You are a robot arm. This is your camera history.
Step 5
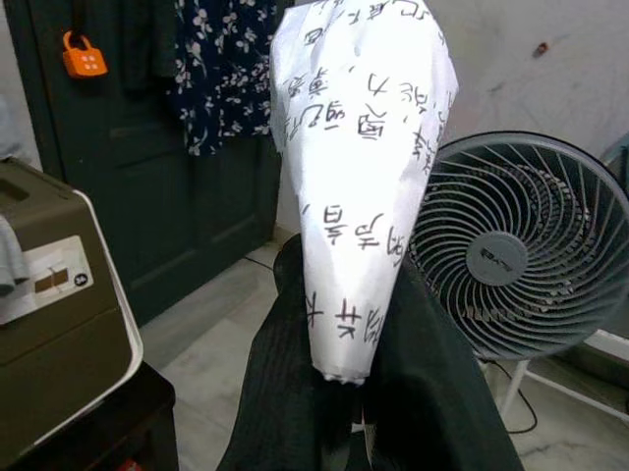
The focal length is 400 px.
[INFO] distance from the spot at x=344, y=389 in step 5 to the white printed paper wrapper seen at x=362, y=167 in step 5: 35 mm.
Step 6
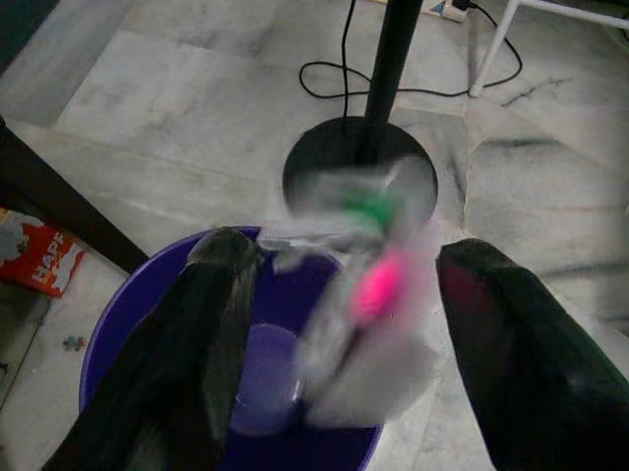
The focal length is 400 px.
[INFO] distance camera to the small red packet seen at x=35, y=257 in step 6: 590 mm.
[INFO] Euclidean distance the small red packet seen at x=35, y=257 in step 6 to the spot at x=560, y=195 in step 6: 914 mm.
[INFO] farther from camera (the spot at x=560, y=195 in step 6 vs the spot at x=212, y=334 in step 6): The spot at x=560, y=195 in step 6.
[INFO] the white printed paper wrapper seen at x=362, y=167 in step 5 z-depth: 61 mm.
